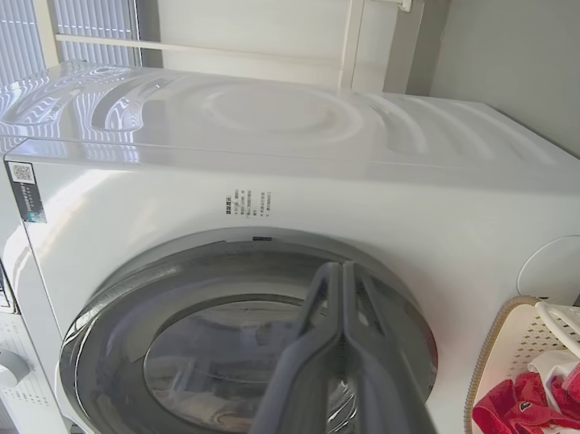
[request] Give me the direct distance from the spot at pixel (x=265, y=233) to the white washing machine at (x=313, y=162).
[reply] Close to 9.2 centimetres.
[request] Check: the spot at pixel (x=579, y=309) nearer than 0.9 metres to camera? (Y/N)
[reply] Y
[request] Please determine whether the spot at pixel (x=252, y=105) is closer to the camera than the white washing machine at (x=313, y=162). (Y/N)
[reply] N
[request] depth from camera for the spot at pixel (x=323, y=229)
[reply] Around 41.3 centimetres.
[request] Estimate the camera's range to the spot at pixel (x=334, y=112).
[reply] Roughly 58.4 centimetres from the viewpoint.
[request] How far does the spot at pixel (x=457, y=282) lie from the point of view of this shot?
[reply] I'd estimate 45.7 centimetres.
